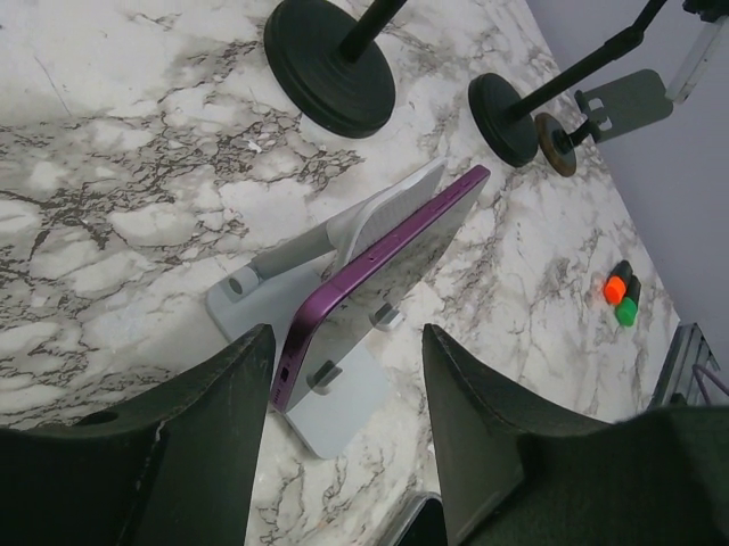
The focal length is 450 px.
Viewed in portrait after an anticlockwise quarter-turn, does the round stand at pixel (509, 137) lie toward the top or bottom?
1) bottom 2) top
2
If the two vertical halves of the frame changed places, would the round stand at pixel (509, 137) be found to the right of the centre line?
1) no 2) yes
1
